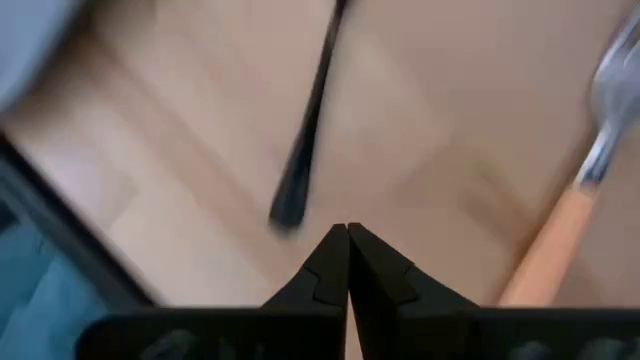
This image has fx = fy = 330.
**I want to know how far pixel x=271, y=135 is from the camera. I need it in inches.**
Approx. 6.2 inches

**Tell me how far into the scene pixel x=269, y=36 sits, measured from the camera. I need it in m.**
Approx. 0.150 meters

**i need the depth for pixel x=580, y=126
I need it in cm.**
Approx. 12.8 centimeters

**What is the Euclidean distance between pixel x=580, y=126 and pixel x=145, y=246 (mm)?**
Approx. 224 millimeters

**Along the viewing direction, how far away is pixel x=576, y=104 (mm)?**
Approx. 127 millimeters

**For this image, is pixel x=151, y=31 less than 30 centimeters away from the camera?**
Yes

